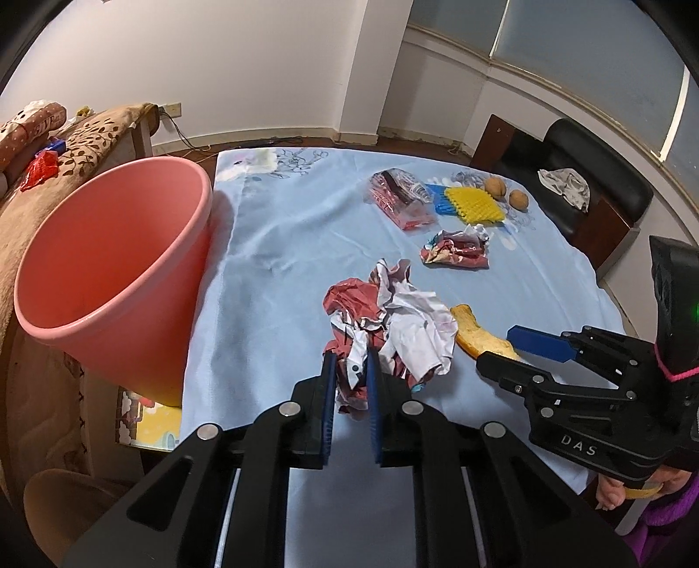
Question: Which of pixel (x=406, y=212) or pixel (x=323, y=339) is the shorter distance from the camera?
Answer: pixel (x=323, y=339)

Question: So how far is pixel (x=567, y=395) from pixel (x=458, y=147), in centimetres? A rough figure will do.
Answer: 264

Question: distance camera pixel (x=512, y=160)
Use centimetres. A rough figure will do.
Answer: 110

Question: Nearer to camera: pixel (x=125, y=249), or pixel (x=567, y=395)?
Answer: pixel (x=567, y=395)

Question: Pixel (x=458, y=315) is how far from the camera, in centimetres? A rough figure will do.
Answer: 18

